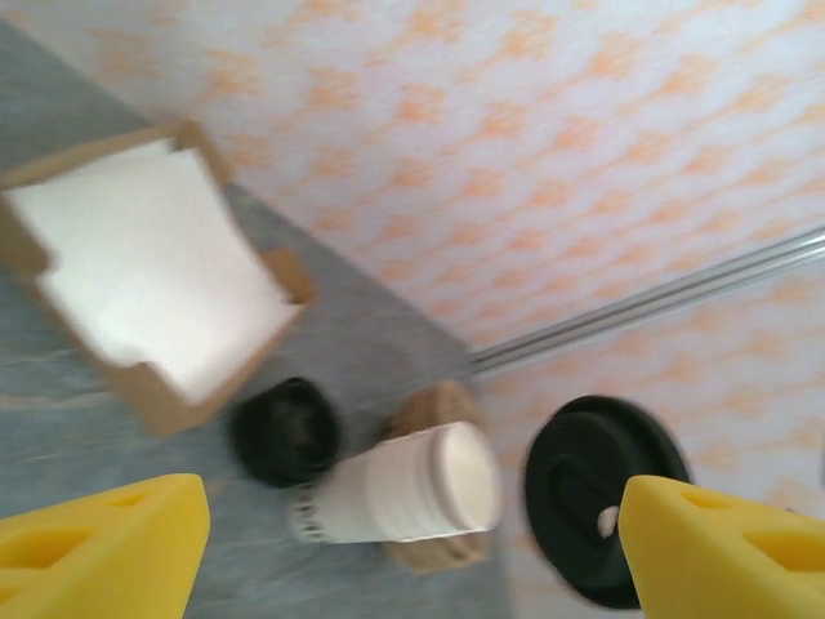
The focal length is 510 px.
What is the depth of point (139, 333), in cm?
38.5
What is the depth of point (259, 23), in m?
0.449
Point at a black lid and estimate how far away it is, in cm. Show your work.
Pixel: (600, 441)
Edge pixels: (565, 577), (633, 404)
Apparent size = √((633 - 565)² + (577 - 404)²) = 186 px
True size ≈ 7.8 cm
Distance from the camera = focal length × true size / apparent size = 510 × 7.8 / 186 = 21.4 cm
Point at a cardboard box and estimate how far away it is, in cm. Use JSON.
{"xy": [168, 415], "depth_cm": 37.4}
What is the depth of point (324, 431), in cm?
48.1
